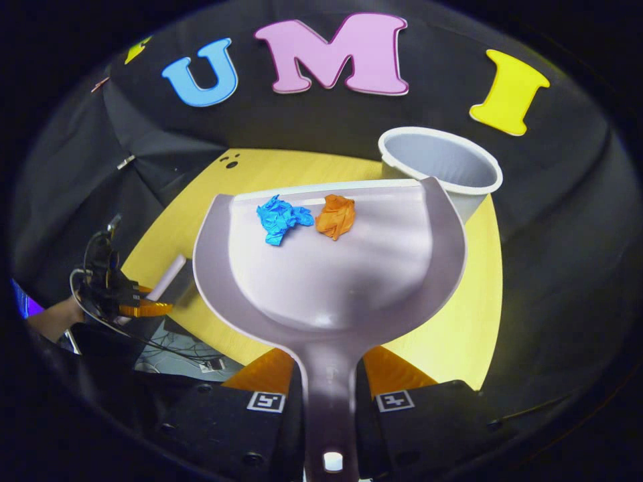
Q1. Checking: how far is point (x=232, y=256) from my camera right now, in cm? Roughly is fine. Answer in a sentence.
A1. Point (x=232, y=256) lies at roughly 18 cm from the camera.

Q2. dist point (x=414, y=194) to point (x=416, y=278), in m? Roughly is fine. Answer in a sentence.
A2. Taking depth into account, point (x=414, y=194) and point (x=416, y=278) are 0.09 m apart.

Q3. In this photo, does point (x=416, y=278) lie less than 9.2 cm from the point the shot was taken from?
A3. nope

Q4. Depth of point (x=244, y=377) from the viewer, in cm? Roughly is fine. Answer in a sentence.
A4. The camera is separated from point (x=244, y=377) by 8 cm.

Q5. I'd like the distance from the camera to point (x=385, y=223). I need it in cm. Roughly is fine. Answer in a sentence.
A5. Measured from the camera, point (x=385, y=223) is 18 cm away.

